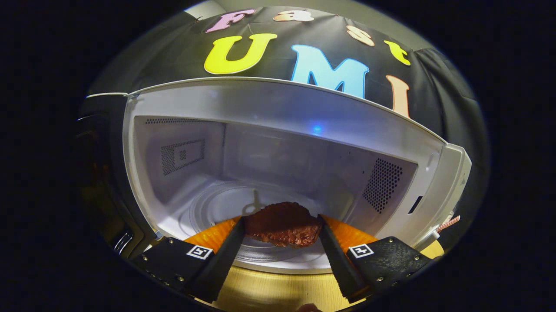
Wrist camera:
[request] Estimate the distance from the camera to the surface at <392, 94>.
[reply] Approximately 41.5 cm.
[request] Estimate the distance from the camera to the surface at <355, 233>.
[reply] Approximately 10.0 cm.
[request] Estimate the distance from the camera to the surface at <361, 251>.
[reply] Approximately 6.5 cm.
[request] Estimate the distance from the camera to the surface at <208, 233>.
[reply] Approximately 9.9 cm.
